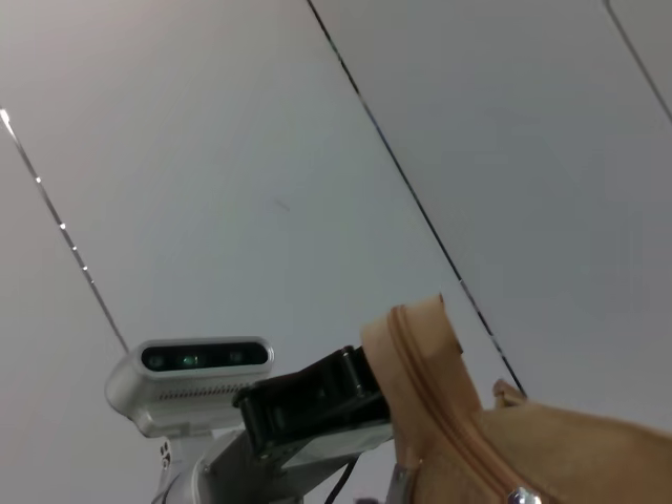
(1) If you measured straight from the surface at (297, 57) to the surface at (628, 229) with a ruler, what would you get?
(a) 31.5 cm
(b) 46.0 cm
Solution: b
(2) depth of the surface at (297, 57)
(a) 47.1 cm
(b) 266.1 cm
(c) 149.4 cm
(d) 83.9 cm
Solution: d
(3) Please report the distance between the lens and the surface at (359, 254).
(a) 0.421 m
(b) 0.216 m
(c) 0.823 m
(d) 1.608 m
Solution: c
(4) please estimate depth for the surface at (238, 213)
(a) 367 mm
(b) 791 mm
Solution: b
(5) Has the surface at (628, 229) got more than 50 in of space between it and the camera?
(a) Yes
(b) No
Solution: b
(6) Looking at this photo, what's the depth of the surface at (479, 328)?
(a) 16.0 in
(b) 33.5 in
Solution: b
